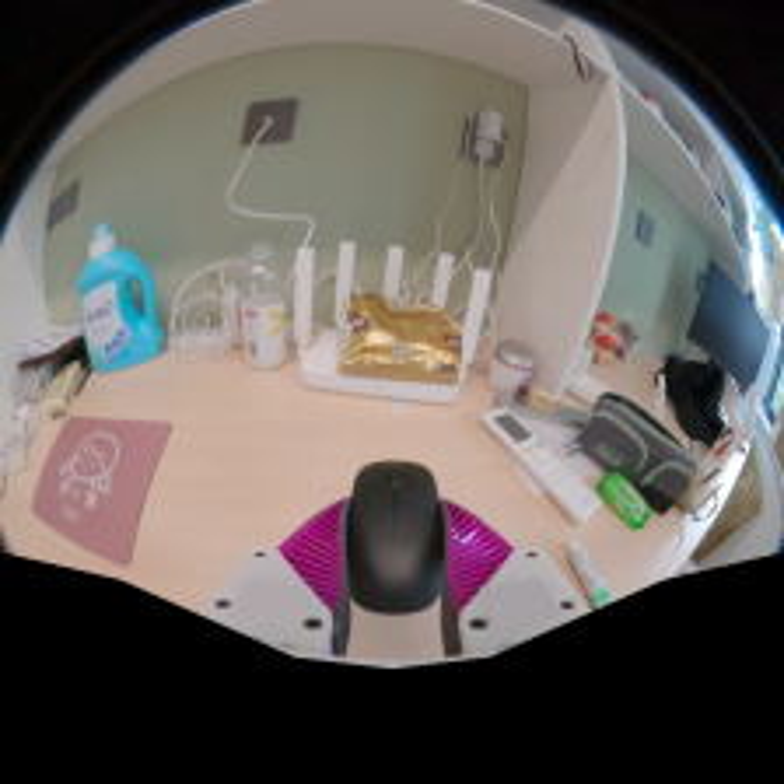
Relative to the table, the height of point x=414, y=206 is 25.1 centimeters.
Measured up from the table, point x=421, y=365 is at 6.1 centimeters.
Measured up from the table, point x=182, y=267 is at 14.1 centimeters.
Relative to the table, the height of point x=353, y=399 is 0.0 centimeters.
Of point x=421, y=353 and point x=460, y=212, point x=421, y=353 is lower.
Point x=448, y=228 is 22.0 centimeters above the table.
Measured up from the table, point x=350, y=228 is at 20.0 centimeters.
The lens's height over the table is 25.6 centimeters.
